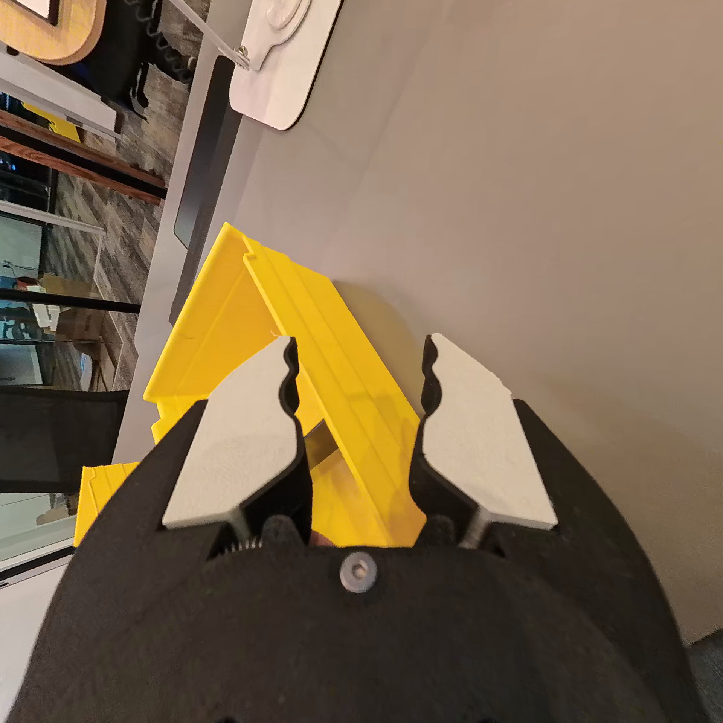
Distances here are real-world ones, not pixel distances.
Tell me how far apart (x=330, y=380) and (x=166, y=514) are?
12.2 cm

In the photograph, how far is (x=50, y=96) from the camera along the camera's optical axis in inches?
99.79

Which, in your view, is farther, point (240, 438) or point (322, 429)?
point (322, 429)

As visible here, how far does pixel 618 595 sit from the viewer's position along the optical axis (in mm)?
49

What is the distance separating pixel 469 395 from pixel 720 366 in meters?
0.140

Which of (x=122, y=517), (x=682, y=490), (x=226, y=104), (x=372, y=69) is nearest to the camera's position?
(x=122, y=517)

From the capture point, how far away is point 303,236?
0.313 meters

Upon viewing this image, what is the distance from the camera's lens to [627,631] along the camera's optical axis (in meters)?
0.046

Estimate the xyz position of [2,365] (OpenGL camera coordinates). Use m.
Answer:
(-5.312, -0.058, -4.483)

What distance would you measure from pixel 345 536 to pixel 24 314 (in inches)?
253.05

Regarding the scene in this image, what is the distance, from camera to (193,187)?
1.532 feet

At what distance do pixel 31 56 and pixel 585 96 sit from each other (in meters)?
0.386

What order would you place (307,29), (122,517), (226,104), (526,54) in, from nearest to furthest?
(122,517) → (526,54) → (307,29) → (226,104)

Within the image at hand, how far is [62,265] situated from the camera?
4661mm

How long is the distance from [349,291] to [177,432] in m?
0.215

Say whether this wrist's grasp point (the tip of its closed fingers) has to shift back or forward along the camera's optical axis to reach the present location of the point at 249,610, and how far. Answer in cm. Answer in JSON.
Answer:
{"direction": "back", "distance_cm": 9.8}

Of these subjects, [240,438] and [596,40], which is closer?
[240,438]

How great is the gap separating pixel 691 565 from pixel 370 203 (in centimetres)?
29.9

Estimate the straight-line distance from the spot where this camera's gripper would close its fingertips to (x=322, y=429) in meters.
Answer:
0.121

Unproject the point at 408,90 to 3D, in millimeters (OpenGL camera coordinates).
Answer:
(37, 212, -237)

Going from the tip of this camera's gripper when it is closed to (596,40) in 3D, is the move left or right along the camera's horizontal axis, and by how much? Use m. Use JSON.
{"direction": "right", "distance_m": 0.128}

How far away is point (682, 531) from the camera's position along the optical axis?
0.146m

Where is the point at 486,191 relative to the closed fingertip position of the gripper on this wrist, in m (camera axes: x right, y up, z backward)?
(0.083, 0.103, -0.059)

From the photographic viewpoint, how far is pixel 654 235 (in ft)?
0.497

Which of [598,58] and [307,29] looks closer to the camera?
[598,58]

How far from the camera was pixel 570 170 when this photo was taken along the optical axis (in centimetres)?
17.3

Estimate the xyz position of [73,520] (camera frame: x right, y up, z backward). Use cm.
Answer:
(-371.9, -206.0, -391.9)
